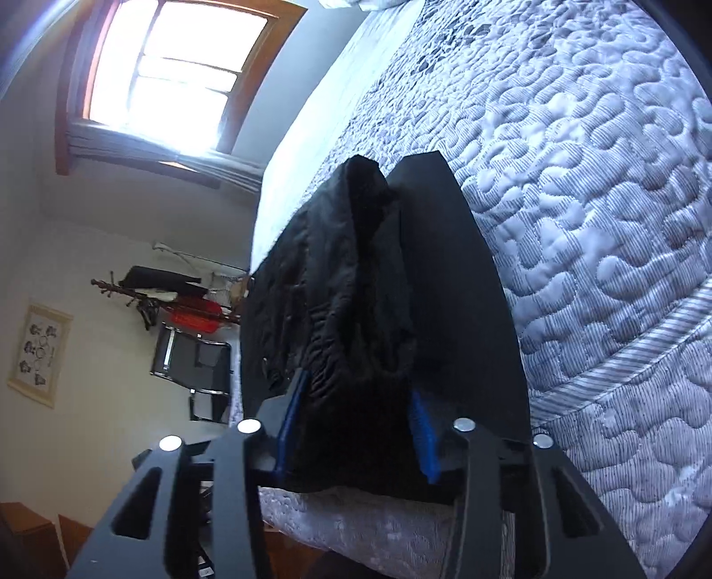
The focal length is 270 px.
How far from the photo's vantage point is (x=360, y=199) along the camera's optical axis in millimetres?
156

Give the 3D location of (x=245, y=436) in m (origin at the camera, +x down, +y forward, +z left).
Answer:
(0.039, 0.069, 0.032)

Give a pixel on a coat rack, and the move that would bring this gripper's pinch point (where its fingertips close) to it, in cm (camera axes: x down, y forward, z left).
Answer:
(120, 289), offset (-16.1, 161.6, 207.2)

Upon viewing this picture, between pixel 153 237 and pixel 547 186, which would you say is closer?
pixel 547 186

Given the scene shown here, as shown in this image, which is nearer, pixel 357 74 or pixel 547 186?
pixel 547 186

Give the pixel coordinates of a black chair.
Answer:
(192, 370)

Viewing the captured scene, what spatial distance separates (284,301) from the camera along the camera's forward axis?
0.18 metres

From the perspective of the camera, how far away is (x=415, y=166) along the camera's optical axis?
18.1cm

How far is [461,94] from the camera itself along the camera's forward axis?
20.3cm

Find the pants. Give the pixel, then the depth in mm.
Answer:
(347, 290), 123 mm

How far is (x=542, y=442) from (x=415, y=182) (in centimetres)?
17.1

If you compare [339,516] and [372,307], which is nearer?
[372,307]

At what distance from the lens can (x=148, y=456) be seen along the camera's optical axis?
0.181ft

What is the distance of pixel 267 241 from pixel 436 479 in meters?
1.01

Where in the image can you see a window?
(178, 71)

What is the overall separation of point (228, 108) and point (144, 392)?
2442mm

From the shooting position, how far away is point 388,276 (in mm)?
133

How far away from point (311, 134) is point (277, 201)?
0.986 feet

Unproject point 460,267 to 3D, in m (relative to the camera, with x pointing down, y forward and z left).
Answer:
(-0.020, 0.141, -0.058)

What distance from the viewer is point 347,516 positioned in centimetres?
21.8

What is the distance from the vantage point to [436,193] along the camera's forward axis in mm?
164
